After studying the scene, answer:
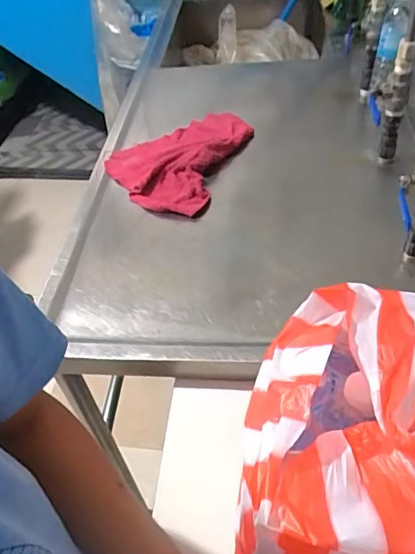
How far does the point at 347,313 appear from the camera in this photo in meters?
0.42

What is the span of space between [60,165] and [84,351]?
1986 millimetres

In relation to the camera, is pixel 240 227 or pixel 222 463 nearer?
pixel 222 463

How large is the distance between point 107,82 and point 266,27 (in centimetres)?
63.4

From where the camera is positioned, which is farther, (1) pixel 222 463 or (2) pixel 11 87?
(2) pixel 11 87

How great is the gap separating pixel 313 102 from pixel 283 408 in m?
0.85

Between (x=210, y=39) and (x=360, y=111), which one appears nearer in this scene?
(x=360, y=111)

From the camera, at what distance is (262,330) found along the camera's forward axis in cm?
64.4

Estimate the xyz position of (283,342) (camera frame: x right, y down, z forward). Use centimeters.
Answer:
(6.2, 5.3, 40.1)

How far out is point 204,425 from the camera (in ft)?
2.04

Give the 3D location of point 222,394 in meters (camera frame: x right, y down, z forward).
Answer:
(0.019, 0.153, 0.635)

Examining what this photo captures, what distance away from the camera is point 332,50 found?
3.881ft

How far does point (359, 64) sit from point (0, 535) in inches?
39.19

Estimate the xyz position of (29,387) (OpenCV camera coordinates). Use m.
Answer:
(-0.135, 0.084, 0.369)

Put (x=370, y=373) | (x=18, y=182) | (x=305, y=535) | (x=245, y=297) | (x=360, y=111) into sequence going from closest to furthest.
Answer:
1. (x=305, y=535)
2. (x=370, y=373)
3. (x=245, y=297)
4. (x=360, y=111)
5. (x=18, y=182)

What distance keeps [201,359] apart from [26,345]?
293 millimetres

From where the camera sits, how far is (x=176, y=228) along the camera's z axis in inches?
32.37

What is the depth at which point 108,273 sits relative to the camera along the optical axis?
2.455ft

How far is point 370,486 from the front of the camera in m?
0.33

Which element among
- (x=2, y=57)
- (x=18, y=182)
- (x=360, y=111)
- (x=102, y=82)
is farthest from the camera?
(x=2, y=57)

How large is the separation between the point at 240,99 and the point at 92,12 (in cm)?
82.3

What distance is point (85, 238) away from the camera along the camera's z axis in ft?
2.69

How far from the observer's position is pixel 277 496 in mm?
318
